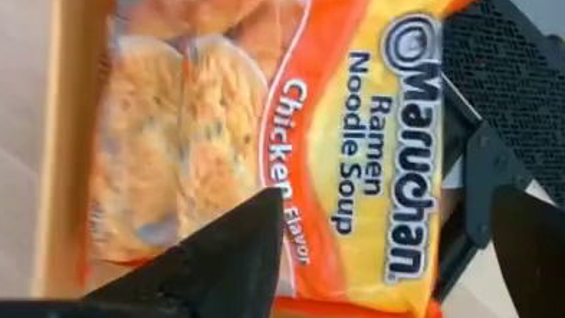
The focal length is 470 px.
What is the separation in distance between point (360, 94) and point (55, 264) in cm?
14.5

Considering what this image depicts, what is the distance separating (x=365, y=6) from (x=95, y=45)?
0.127m

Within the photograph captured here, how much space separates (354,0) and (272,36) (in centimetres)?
3.3

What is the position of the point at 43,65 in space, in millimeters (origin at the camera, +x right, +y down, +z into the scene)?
(-106, -43, 221)

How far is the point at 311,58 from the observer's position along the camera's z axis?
0.166m

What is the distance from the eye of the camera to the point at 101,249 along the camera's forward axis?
0.673 ft

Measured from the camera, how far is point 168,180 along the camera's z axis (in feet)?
0.668

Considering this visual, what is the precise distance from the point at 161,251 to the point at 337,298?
0.078 meters

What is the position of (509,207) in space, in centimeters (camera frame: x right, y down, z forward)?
(4.6, 1.0, 9.1)

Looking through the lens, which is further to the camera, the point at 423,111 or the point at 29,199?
the point at 29,199

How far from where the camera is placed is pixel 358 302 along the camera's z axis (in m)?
0.171

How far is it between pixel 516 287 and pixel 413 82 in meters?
0.088

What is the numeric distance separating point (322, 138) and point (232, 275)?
0.099 m

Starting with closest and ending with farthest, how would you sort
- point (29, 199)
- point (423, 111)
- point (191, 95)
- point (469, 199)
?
point (423, 111)
point (191, 95)
point (29, 199)
point (469, 199)

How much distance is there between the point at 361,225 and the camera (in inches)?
6.57

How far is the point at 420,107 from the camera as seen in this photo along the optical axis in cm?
16.0

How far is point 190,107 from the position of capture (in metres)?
0.187

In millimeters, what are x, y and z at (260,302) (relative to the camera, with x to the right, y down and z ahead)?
(-4, 26, 88)

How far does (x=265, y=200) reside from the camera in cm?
9.8

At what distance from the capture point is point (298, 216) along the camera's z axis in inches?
6.76

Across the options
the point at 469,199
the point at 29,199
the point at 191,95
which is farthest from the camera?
the point at 469,199

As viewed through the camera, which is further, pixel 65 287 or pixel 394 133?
pixel 65 287

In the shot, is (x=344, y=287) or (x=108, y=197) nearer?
(x=344, y=287)
